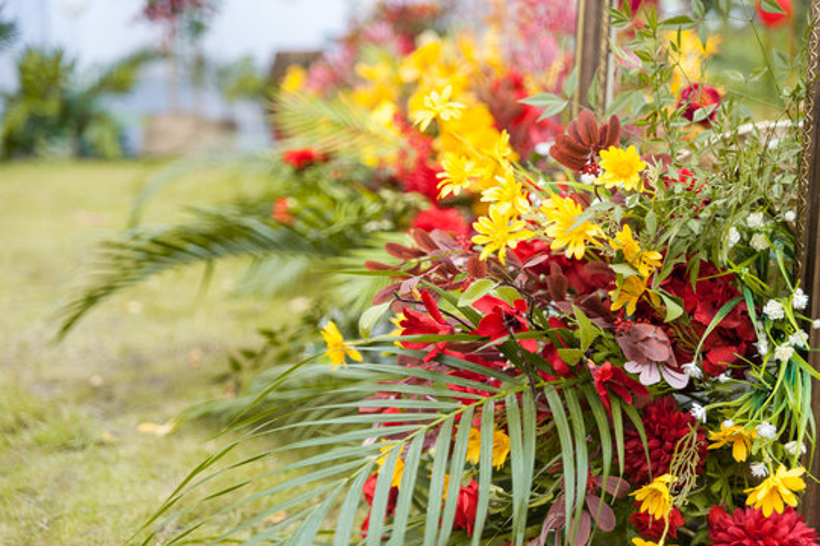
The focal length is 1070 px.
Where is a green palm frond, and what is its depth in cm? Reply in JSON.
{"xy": [223, 240], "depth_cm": 176.9}
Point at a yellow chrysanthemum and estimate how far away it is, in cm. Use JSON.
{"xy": [569, 228], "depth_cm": 104.2}
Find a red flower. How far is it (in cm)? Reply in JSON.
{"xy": [707, 310], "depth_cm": 107.0}
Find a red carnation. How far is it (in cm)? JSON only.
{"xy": [660, 440], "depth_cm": 108.3}
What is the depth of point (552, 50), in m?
1.92
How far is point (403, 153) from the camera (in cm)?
192.2
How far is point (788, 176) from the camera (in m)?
1.08
